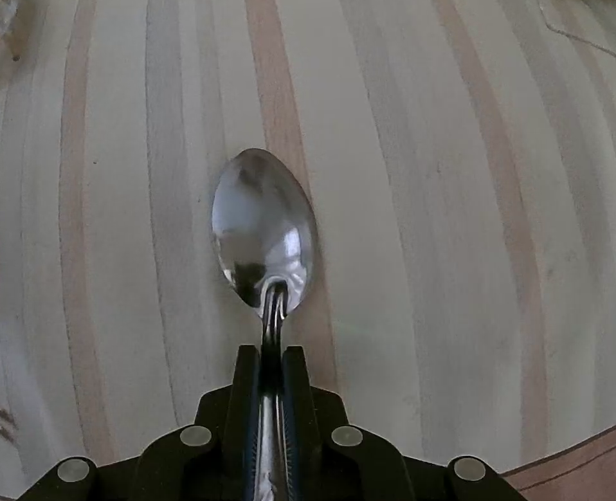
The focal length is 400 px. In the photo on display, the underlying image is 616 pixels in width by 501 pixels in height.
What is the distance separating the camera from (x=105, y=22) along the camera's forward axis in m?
0.144

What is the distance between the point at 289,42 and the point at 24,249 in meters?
0.136

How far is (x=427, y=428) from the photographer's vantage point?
5.06 inches

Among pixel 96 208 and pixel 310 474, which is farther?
pixel 96 208

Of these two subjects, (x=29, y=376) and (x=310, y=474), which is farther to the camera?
(x=29, y=376)

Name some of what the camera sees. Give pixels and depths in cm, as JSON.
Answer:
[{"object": "oval steel spoon", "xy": [263, 224], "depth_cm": 13.1}]

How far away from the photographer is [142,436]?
12.3 centimetres

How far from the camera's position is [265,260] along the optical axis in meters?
0.129

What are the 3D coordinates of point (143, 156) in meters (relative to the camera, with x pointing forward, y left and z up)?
(0.136, 0.061, 0.035)

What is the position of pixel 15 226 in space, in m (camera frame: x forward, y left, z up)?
(0.130, 0.119, 0.010)

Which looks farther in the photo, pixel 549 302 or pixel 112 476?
pixel 549 302

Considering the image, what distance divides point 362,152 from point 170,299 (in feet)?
0.280

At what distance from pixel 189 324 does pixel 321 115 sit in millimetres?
88

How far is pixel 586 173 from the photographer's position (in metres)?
0.147

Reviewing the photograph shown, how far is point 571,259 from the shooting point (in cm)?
14.1

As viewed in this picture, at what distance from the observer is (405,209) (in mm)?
139

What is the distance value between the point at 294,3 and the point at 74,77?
10.1 centimetres

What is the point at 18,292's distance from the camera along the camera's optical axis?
0.417ft
